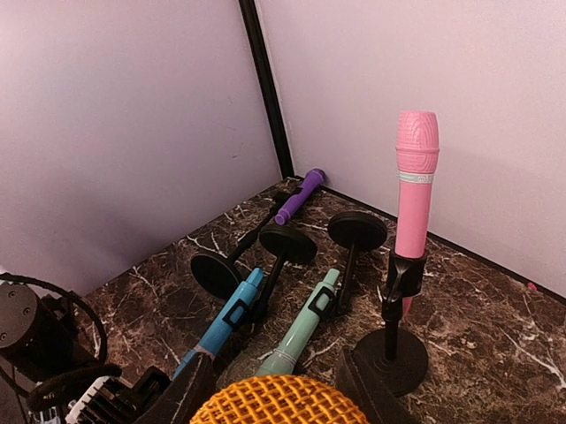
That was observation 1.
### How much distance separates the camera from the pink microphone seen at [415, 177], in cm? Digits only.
26.8

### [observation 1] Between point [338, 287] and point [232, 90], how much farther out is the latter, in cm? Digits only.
24.1

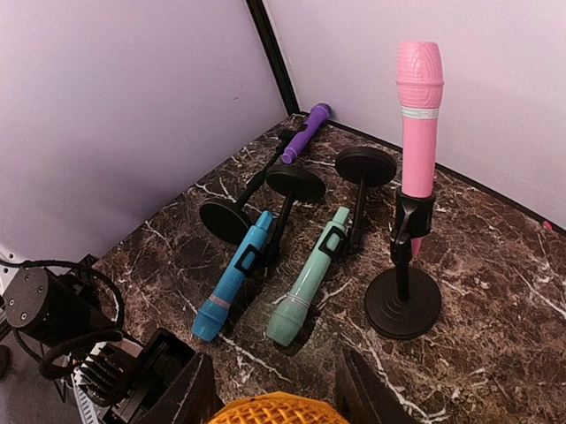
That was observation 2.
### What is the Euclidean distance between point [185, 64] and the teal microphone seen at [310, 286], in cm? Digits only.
58.1

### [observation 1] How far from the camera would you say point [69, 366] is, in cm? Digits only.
17.6

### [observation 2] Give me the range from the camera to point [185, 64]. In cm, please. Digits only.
64.9

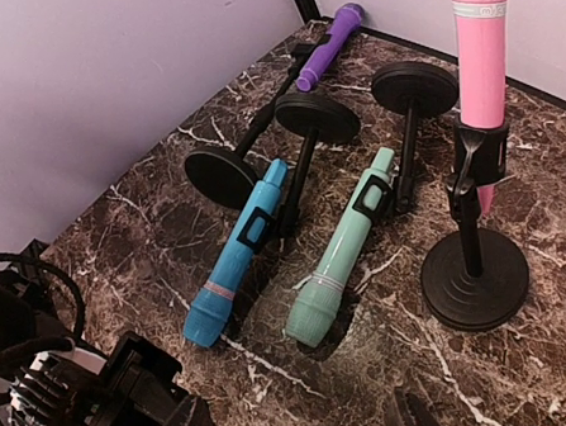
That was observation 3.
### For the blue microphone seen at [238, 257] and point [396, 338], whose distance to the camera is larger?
blue microphone seen at [238, 257]

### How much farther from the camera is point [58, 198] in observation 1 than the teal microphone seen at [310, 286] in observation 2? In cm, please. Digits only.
15.0

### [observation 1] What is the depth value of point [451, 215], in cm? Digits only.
53.0

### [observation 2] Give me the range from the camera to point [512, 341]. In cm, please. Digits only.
29.4

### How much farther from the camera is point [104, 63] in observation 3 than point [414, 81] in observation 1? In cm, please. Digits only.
21.4

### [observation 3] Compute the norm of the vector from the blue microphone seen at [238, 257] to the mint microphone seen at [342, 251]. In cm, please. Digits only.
11.8

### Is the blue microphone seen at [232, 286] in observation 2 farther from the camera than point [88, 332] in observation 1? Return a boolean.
false

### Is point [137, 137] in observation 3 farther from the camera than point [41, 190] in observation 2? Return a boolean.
true

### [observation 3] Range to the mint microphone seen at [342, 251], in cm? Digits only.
44.0

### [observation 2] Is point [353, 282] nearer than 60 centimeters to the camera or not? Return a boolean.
true

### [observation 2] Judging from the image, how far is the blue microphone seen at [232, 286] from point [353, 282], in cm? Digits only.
18.8

